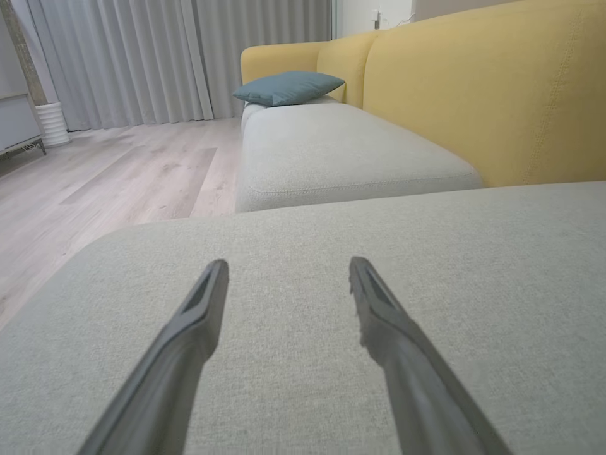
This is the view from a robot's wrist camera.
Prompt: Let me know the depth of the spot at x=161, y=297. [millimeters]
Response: Depth: 300 millimeters.

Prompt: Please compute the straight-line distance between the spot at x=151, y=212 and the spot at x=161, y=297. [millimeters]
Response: Around 1213 millimeters.

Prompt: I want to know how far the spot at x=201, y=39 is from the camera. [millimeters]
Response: Roughly 3254 millimeters.

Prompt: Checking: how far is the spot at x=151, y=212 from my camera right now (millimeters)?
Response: It's 1372 millimeters away.

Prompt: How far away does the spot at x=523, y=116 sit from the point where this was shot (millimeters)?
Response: 649 millimeters or so.

